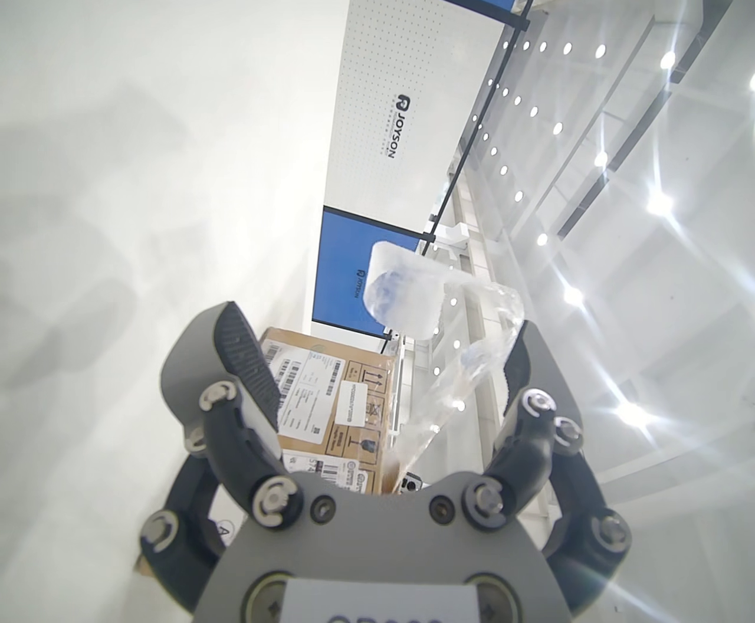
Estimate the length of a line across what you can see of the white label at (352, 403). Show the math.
Real size ≈ 4.6 cm
Endpoints: (349, 425), (355, 382)
Apparent size = √((355 − 349)² + (425 − 382)²) = 43 px
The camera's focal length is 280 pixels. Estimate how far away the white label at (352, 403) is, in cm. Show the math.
Distance from the camera = focal length × real size ÷ apparent size = 280 × 4.6 ÷ 43 = 30.0 cm
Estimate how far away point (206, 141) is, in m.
0.146
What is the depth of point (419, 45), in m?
1.613
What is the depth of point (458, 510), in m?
0.058
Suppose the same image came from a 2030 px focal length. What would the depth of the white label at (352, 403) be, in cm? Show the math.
Distance from the camera = focal length × real size ÷ apparent size = 2030 × 4.6 ÷ 43 = 217.2 cm
